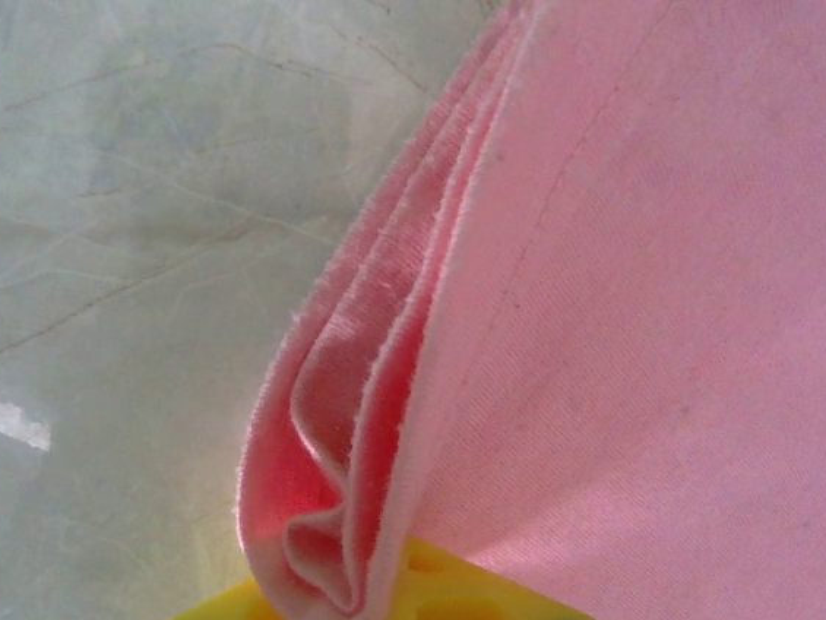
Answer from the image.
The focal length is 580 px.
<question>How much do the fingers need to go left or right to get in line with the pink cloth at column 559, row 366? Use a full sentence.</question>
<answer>To be in line with the pink cloth at column 559, row 366, the fingertips should slide 27 mm to the right.</answer>
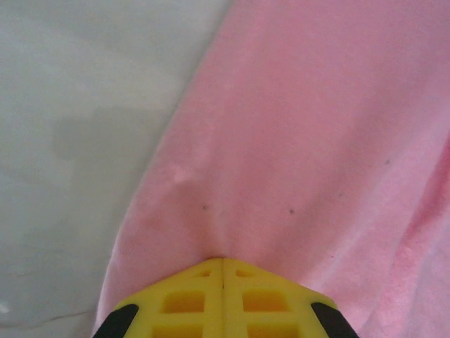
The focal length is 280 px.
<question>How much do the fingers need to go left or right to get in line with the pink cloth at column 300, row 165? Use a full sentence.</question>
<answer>To be in line with the pink cloth at column 300, row 165, the fingertips should slide 28 mm to the right.</answer>
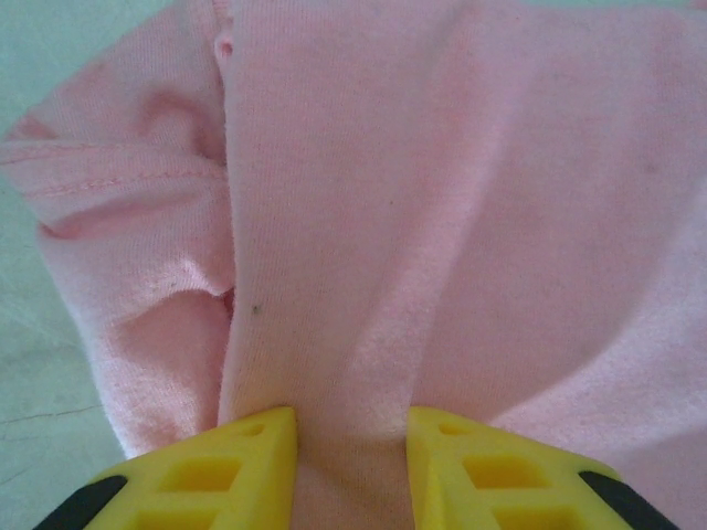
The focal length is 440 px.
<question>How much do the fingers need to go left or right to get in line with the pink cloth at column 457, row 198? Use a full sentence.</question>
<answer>To be in line with the pink cloth at column 457, row 198, the fingertips should slide 24 mm to the right.</answer>
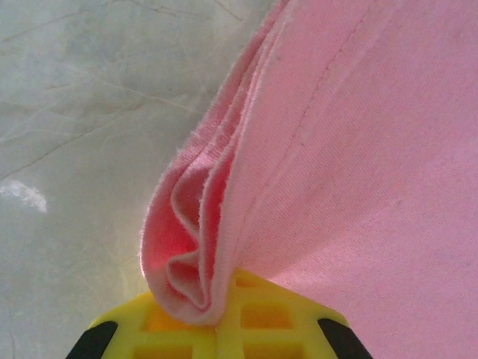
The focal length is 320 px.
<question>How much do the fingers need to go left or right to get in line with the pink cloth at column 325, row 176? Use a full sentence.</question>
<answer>To be in line with the pink cloth at column 325, row 176, the fingertips should slide 27 mm to the right.</answer>
